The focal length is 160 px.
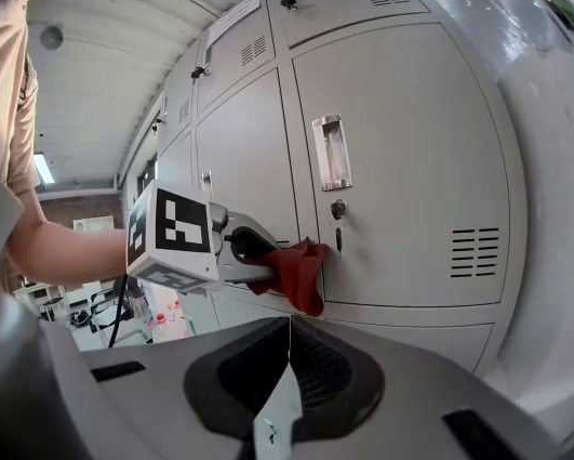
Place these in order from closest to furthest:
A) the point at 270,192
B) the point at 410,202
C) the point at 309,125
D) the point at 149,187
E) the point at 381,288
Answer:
the point at 149,187 → the point at 410,202 → the point at 381,288 → the point at 309,125 → the point at 270,192

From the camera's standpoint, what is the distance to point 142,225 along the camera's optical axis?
10.2 centimetres

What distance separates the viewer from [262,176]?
0.270m

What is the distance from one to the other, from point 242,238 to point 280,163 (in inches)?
5.11

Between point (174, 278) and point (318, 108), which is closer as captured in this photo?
point (174, 278)

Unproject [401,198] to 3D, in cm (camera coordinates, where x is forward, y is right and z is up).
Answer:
(17.1, 13.7, 3.9)

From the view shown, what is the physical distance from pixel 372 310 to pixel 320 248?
0.385 ft

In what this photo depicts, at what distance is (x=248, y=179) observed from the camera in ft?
0.943

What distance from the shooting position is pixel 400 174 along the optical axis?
168 mm

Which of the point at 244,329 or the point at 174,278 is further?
the point at 174,278

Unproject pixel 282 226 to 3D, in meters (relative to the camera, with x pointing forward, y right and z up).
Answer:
(0.261, -0.007, 0.005)

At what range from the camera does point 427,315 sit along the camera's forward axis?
16.2cm

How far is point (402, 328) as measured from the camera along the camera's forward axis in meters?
0.180

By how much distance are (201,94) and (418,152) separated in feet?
1.689

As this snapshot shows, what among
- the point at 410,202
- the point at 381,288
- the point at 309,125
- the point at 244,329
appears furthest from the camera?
the point at 309,125

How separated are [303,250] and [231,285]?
22.1 cm

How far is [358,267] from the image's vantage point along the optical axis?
0.207 meters

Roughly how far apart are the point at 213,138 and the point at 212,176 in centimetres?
9.1

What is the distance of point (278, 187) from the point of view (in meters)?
0.257

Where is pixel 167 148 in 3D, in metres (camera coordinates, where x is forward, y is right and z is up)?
(0.468, -0.419, 0.285)

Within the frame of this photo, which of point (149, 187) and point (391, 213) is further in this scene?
point (391, 213)

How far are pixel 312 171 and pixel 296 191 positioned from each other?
0.037 meters

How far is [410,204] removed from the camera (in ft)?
0.546
